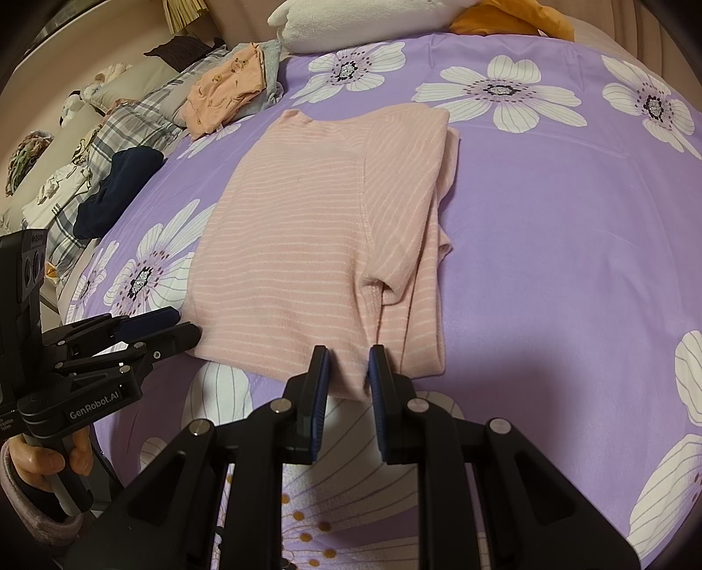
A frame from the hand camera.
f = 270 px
camera range to the spot at pixel 369,163 = 171mm.
Euclidean distance the spot at pixel 444,372 to the spot at pixel 291,304 = 82mm.
foreground pick, the spot at pixel 202,133 vs the spot at pixel 255,132 = The spot at pixel 255,132.
